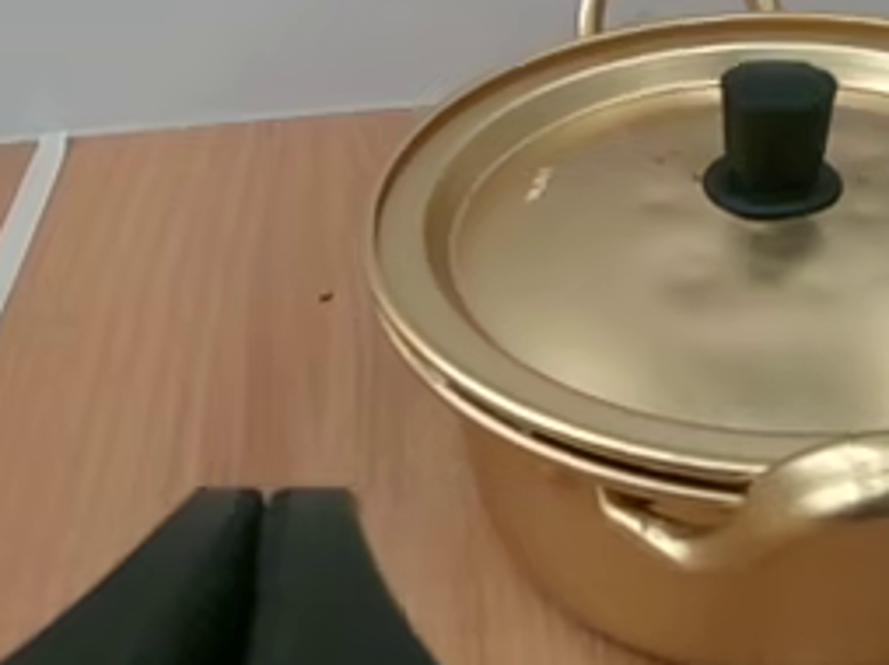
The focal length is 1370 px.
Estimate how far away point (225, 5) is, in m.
0.479
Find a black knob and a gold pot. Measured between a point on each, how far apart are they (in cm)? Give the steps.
Black knob: at (778, 103), depth: about 26.3 cm
Gold pot: at (796, 306), depth: about 25.1 cm
Offset in the image plane: about 3.8 cm
Depth offset = 26.3 - 25.1 = 1.2 cm
Total distance = sqrt(offset in the image plane^2 + depth offset^2) = sqrt(3.8^2 + 1.2^2) = 4.0 cm
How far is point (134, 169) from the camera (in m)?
0.478
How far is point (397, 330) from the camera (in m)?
0.264
